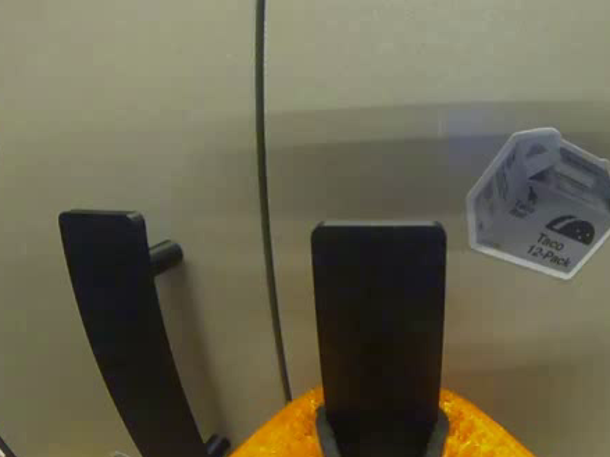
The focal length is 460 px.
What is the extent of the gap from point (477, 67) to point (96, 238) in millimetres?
122

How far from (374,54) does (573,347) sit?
12.4 centimetres

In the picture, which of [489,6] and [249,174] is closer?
[489,6]

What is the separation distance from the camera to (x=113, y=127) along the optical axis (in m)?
0.146

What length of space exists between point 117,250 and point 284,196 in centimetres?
5.3

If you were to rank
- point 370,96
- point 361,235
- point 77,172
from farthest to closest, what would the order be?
point 77,172 → point 370,96 → point 361,235

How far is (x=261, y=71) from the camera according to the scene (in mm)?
127

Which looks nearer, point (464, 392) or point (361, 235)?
point (361, 235)

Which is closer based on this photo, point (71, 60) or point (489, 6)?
point (489, 6)

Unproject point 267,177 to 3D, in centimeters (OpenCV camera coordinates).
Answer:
(-1.2, -1.8, 13.6)

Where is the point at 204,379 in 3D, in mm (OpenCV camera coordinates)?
(-42, 69, 168)

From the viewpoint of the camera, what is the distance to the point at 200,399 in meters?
0.173

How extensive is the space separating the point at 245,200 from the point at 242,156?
1.6 centimetres

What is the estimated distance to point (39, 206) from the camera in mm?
169

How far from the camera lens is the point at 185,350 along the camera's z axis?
0.545 ft

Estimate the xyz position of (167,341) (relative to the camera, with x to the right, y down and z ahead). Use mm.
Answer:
(-44, 39, 131)

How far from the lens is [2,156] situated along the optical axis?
0.548ft

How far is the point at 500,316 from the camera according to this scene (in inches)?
5.05

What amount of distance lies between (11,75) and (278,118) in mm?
131

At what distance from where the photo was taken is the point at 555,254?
118 mm

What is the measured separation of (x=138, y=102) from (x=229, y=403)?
0.133 meters

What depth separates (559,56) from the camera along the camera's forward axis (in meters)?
0.102

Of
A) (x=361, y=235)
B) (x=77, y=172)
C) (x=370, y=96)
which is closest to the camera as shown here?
(x=361, y=235)
